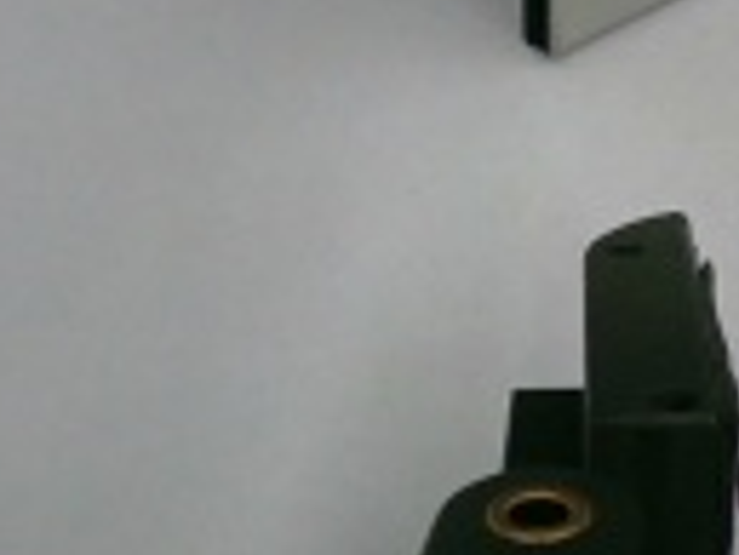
<question>How far away does point (730,248) sit from the point where this was shot? Give it in millimeters.</question>
<answer>From where the picture was taken, point (730,248) is about 143 millimeters away.</answer>
<question>What is the distance between the camera and point (696,294)? Give it in millimeters.</question>
<answer>Measured from the camera, point (696,294) is 92 millimeters away.</answer>
<question>Assess if point (524,48) is at a larger distance from the camera than point (151,437). (yes/no)</question>
<answer>yes</answer>
<question>Point (237,506) is how far from the camera? Give it in millimeters.</question>
<answer>The camera is separated from point (237,506) by 129 millimeters.</answer>
